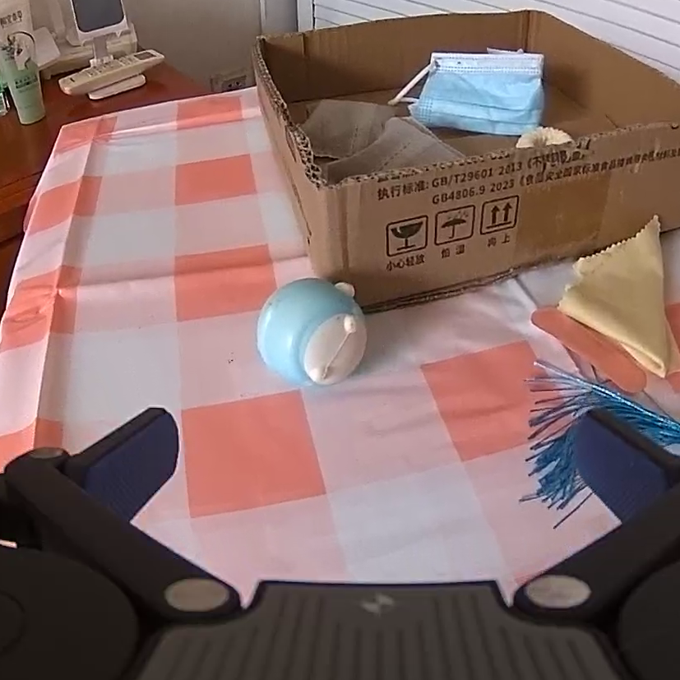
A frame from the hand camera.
The span of the blue round toy from edge to edge is five centimetres.
Of the blue round toy and the cardboard box near (450, 227), the camera is closer to the blue round toy.
